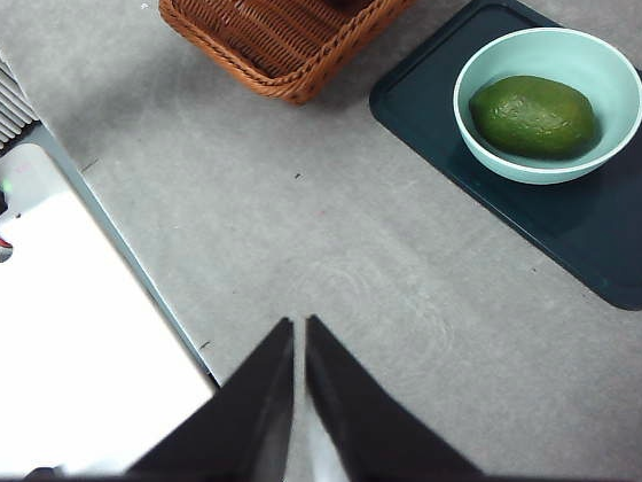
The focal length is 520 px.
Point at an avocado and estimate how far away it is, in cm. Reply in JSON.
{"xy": [534, 115], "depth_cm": 35.9}
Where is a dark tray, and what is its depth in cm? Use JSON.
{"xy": [597, 241], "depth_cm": 36.2}
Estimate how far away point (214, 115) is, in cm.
49.9
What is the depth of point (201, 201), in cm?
46.1
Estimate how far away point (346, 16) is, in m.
0.495
